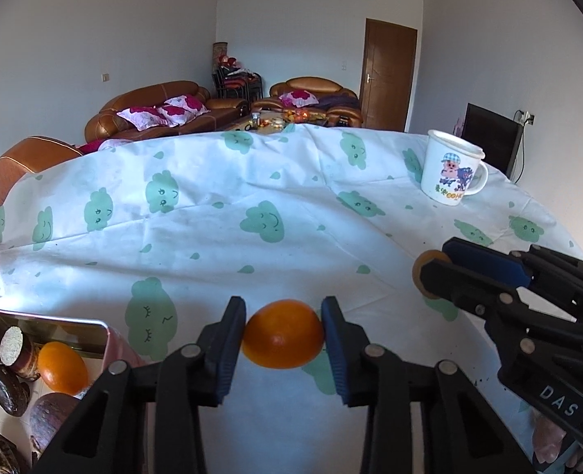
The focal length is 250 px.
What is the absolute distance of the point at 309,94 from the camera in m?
3.099

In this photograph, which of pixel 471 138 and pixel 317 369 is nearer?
pixel 317 369

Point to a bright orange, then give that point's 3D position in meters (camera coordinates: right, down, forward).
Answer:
(284, 339), at (-0.003, 0.043, 0.099)

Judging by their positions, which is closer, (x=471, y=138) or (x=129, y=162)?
(x=129, y=162)

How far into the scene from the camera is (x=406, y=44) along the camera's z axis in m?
2.878

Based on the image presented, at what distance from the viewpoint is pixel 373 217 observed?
0.906ft

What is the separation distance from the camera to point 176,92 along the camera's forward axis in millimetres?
2542

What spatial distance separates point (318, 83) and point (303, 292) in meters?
3.931

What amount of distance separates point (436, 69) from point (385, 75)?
3.178 feet

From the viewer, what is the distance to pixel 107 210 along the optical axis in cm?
24.9

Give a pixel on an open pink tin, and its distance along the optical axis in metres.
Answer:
(104, 327), 0.097 metres

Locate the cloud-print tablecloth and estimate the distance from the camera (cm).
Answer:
[216, 247], 22.3 cm

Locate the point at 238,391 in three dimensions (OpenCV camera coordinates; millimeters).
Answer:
(-30, 90, 124)

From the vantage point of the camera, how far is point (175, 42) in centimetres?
246.2

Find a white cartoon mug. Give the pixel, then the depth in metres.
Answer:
[452, 173], 0.299 metres

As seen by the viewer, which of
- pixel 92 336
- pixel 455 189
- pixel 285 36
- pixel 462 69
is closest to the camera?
pixel 92 336

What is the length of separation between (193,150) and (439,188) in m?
0.352

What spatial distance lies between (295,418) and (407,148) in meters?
0.437

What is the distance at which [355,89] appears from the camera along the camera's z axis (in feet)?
11.534

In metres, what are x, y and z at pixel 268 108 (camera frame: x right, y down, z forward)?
(-0.295, -1.740, 3.066)

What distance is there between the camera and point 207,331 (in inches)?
3.48
